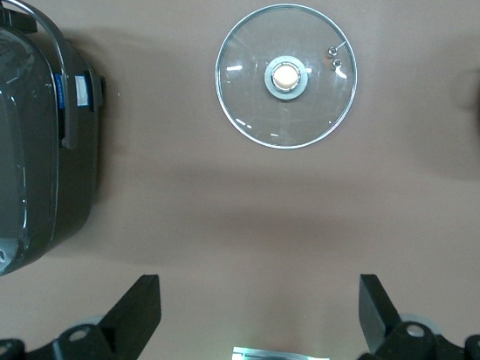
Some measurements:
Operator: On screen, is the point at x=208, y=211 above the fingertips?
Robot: yes
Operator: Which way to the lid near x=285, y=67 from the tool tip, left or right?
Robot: right
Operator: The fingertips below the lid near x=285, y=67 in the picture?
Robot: yes
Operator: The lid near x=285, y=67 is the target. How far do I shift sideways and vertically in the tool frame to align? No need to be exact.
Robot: right 2 cm, up 16 cm
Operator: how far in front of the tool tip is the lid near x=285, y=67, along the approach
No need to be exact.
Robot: 37 cm
